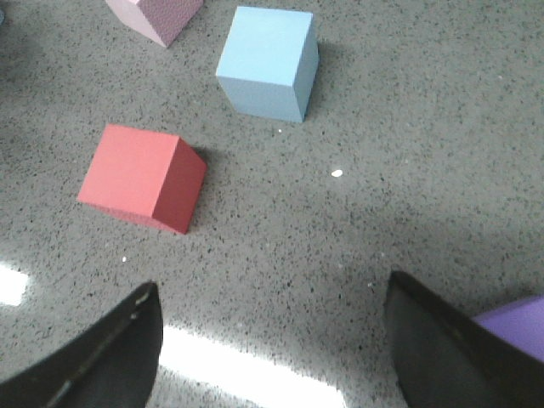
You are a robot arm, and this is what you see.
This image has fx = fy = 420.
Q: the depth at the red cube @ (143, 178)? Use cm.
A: 29.2 cm
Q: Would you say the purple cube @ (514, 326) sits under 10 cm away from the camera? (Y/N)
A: N
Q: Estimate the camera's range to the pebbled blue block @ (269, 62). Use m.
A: 0.297 m
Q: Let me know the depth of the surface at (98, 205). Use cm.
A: 29.4 cm
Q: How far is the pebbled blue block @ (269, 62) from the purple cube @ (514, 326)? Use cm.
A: 22.1 cm
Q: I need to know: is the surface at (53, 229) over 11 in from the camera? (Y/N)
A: Y
